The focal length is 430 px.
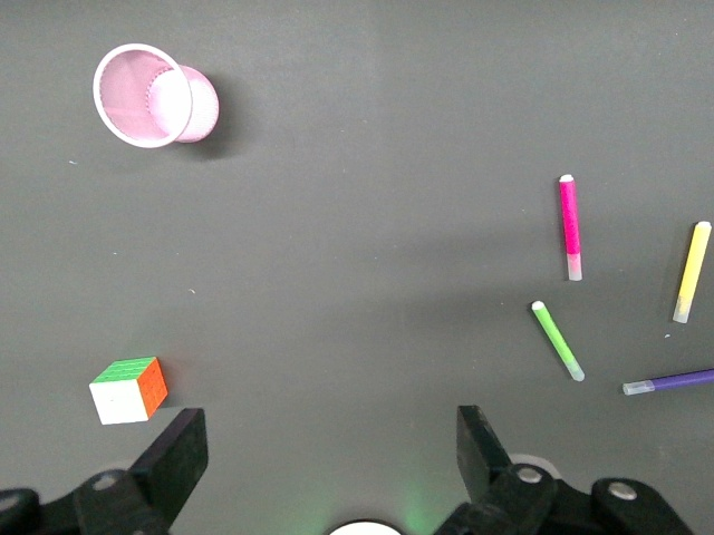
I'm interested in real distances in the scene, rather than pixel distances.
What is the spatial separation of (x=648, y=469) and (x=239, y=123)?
2.452 ft

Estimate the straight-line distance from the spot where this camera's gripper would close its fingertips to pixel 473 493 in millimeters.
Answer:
57

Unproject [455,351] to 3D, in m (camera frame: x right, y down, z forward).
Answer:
(0.128, 0.107, 0.582)

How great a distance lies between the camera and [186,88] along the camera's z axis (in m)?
0.39

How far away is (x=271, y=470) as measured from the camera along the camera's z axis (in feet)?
2.11

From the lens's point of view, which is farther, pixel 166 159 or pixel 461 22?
pixel 166 159

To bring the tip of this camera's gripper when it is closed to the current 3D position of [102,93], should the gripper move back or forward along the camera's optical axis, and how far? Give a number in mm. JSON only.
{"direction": "forward", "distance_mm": 240}

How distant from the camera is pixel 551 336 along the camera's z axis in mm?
563

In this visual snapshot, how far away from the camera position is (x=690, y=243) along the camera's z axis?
53.5cm

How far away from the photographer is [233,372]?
0.59 m

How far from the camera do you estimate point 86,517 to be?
92 mm

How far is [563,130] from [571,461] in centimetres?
47.1

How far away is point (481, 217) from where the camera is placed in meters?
0.53

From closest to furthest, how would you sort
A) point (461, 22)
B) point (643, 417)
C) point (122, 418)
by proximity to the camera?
point (461, 22), point (122, 418), point (643, 417)

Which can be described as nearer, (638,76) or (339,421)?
(638,76)

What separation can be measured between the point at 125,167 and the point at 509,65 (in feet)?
1.51

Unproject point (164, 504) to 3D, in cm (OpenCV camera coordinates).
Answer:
(-5.6, 6.6, 12.2)

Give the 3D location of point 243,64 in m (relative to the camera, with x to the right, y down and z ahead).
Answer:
(-0.130, -0.233, 0.480)

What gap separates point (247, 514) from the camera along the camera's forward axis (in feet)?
2.19

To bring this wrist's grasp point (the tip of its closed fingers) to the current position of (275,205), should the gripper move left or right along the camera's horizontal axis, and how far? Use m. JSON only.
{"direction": "left", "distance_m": 0.094}

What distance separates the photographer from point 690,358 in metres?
0.58

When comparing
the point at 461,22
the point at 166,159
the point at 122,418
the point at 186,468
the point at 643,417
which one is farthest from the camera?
the point at 643,417

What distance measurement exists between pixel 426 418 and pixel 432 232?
0.27 meters

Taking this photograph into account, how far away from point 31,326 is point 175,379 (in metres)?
0.20

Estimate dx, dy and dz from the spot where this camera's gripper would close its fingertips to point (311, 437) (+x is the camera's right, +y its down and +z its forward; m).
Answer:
(-0.060, 0.177, 0.459)

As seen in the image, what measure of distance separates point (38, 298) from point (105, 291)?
9.1cm

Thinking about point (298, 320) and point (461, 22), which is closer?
point (461, 22)
